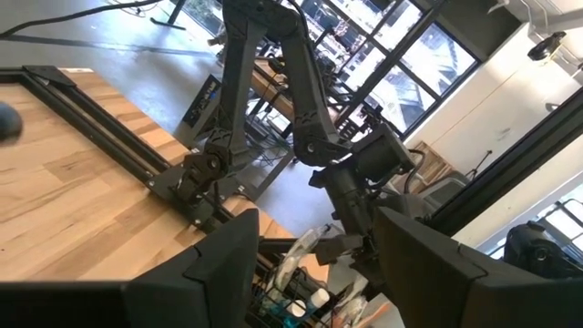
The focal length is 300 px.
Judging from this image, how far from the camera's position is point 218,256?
0.222 feet

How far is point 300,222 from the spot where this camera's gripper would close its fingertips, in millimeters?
2421

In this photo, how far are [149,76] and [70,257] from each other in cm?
265.8

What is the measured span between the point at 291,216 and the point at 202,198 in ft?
6.401

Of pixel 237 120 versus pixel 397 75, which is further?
pixel 397 75

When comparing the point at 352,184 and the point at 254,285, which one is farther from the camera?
the point at 254,285

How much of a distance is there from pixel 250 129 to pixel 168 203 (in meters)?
2.224

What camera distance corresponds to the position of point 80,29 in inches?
97.83

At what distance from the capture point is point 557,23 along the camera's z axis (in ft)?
10.914

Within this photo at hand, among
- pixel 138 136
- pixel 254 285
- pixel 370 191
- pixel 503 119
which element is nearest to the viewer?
pixel 370 191

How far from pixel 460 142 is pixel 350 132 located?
233.6 cm

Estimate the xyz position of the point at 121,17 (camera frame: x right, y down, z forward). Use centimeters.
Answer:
(-192.3, -166.7, 326.5)

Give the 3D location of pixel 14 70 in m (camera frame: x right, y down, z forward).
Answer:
(-0.501, -0.173, 0.525)

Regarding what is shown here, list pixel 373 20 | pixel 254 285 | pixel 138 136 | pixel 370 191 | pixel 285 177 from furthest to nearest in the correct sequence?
pixel 373 20 > pixel 285 177 > pixel 138 136 > pixel 254 285 > pixel 370 191

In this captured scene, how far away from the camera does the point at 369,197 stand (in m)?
0.414

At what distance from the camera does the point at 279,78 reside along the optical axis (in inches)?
71.19

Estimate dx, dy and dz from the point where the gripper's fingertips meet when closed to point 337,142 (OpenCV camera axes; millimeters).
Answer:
(55, -55, 330)

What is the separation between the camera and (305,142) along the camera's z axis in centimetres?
44.0

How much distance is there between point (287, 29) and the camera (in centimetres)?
43.2

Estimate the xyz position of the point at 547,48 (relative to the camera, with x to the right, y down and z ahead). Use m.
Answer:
(2.940, -1.368, 3.383)

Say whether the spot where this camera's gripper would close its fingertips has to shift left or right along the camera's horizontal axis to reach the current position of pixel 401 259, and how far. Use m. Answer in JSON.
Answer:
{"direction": "right", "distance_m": 0.021}

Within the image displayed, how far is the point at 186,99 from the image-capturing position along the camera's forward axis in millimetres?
2765

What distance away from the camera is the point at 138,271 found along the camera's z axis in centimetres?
41.7

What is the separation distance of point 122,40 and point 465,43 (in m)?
3.901

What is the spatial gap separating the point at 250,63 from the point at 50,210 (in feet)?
1.170

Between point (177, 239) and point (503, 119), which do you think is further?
point (503, 119)

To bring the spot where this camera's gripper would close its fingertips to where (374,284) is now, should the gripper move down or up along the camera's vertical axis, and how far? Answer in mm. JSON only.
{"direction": "down", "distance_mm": 138}
